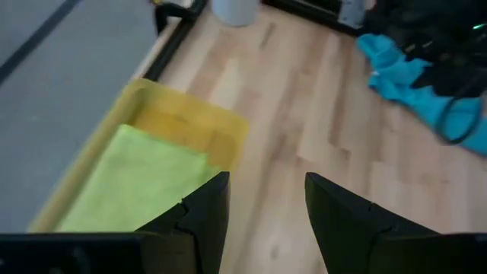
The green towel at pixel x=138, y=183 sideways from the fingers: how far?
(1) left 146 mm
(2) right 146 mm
(1)

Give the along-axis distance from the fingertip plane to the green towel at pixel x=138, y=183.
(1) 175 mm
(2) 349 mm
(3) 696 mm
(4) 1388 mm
(1)

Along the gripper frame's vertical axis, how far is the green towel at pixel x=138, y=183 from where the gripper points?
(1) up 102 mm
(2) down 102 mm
(2)

